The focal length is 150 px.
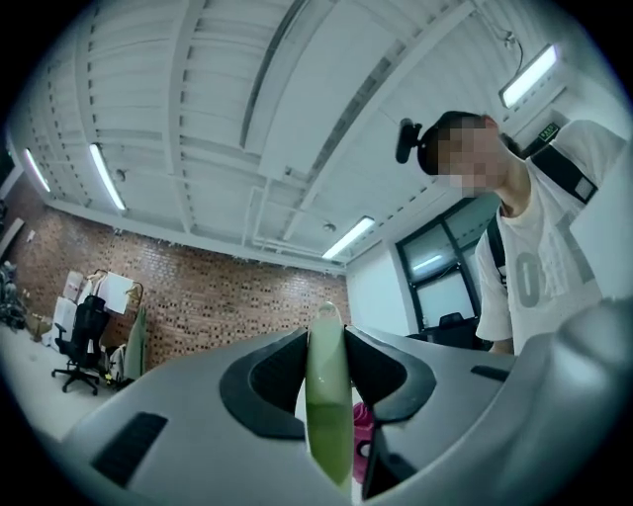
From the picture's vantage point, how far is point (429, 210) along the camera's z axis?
203.7 centimetres

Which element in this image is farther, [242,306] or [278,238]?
[278,238]

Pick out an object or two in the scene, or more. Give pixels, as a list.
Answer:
- handle (327, 395)

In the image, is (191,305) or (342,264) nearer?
(191,305)

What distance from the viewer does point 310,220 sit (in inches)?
99.38

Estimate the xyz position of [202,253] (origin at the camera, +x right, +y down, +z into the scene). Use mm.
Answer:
(-2121, 5, 2243)

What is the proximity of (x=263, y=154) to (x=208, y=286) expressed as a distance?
2154mm

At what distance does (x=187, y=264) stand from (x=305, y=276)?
2.212 metres

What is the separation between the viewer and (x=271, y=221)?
2.460 meters

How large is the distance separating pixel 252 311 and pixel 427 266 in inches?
118.39

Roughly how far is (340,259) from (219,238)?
2.528 metres

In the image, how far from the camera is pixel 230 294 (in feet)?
7.266

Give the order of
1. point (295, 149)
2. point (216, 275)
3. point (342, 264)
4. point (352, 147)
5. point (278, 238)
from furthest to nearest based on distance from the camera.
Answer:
point (342, 264) > point (278, 238) > point (216, 275) > point (352, 147) > point (295, 149)

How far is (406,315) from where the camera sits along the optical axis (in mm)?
2005

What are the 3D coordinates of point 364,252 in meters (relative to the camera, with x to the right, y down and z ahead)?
(0.917, -0.015, 3.177)

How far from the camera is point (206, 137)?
1.173 metres

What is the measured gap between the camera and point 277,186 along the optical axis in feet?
6.200

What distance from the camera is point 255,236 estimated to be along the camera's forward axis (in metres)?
2.356
